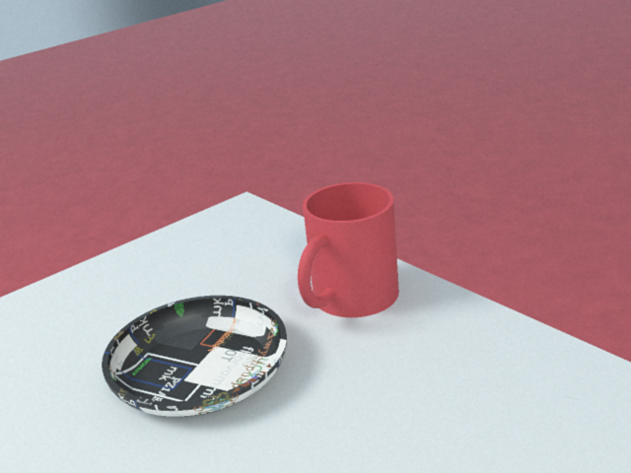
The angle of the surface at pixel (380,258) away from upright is 0°.
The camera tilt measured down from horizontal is 28°.
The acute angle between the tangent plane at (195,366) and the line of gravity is 90°.
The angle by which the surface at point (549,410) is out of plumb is 90°.
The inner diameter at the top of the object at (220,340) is 0.130 meters.
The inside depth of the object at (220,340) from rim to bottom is 0.021 meters.
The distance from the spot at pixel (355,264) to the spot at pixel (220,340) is 0.124 meters.
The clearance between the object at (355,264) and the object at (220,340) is 0.022 meters.
